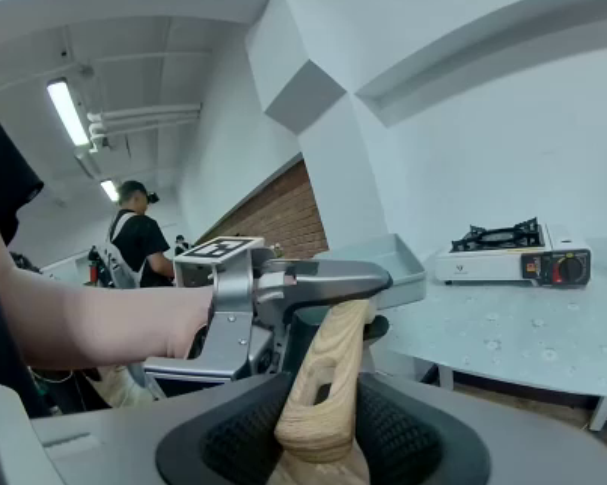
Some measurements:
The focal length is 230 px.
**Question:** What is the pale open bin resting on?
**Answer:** On a pale table

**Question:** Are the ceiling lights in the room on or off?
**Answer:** On

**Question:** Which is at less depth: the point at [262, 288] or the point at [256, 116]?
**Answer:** That would be the point at [262, 288].

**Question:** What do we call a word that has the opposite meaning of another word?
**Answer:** A word with the opposite meaning is called an antonym.

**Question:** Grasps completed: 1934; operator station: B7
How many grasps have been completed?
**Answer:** 1934 grasps have been completed.

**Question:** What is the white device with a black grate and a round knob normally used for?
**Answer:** Cooking or heating food

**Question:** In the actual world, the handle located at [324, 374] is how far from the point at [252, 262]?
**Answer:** Around 11.8cm.

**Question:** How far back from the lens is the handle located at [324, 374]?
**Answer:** Estimated at 10.1cm.

